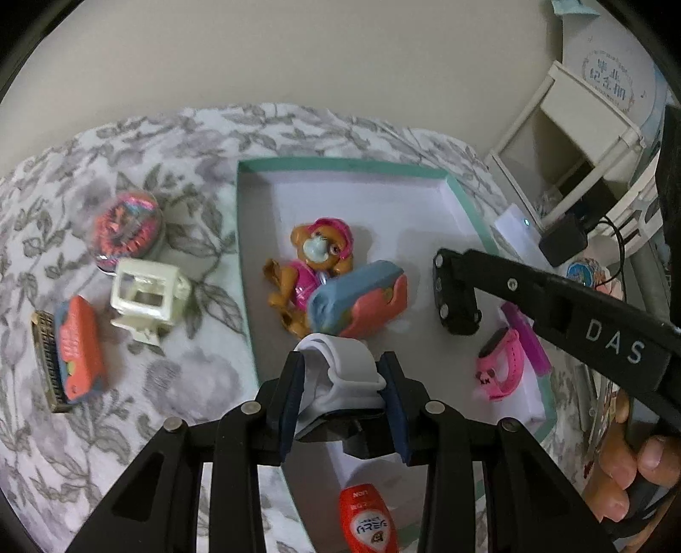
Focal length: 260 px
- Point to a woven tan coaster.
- I don't see a woven tan coaster.
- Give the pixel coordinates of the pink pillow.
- No pink pillow in view, so I can't say.
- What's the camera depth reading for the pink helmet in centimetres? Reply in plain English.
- In this image, the depth of the pink helmet is roughly 16.9 centimetres.
